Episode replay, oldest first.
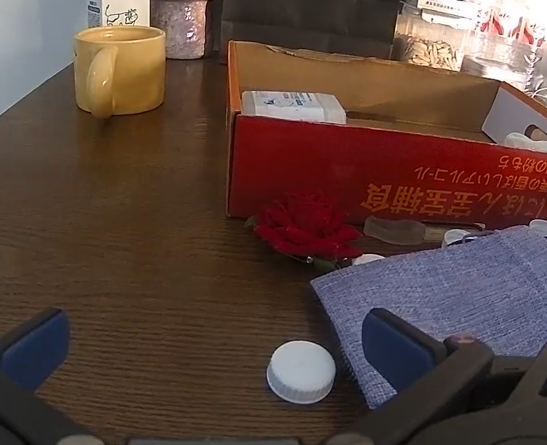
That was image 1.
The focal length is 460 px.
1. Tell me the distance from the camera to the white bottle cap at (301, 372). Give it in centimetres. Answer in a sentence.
In this image, the depth of the white bottle cap at (301, 372) is roughly 18.7 cm.
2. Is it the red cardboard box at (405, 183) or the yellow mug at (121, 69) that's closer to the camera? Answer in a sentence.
Looking at the red cardboard box at (405, 183) and the yellow mug at (121, 69), the camera sits closer to the red cardboard box.
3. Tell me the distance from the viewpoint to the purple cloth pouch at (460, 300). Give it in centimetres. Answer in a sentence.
The distance from the camera to the purple cloth pouch at (460, 300) comes out to 21.5 cm.
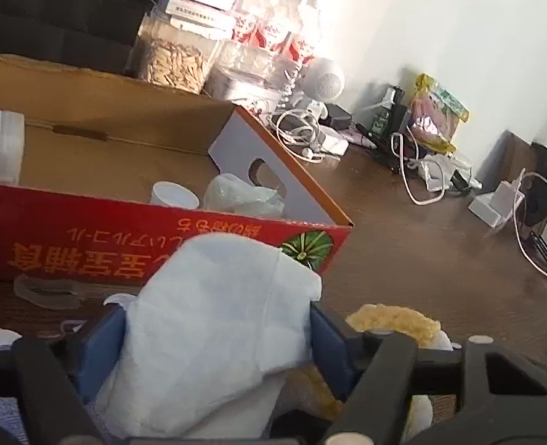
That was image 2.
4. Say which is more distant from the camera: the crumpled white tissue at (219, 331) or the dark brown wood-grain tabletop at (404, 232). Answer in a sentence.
Between the crumpled white tissue at (219, 331) and the dark brown wood-grain tabletop at (404, 232), the object deeper in the scene is the dark brown wood-grain tabletop.
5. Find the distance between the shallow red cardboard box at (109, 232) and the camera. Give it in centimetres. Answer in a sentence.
The image puts the shallow red cardboard box at (109, 232) at a depth of 24.5 cm.
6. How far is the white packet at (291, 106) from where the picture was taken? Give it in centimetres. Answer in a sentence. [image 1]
The white packet at (291, 106) sits 36.3 cm from the camera.
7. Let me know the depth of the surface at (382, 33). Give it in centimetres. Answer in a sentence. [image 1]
The surface at (382, 33) has a depth from the camera of 61.8 cm.
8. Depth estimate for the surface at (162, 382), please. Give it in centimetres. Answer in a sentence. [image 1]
The estimated depth of the surface at (162, 382) from the camera is 18.5 cm.
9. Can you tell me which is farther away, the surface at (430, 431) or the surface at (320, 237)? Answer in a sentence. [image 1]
Between the surface at (320, 237) and the surface at (430, 431), the one that lies farther from the camera is the surface at (320, 237).
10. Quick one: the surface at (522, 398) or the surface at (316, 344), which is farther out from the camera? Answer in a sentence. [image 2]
Between the surface at (316, 344) and the surface at (522, 398), the one lying at greater depth is the surface at (316, 344).
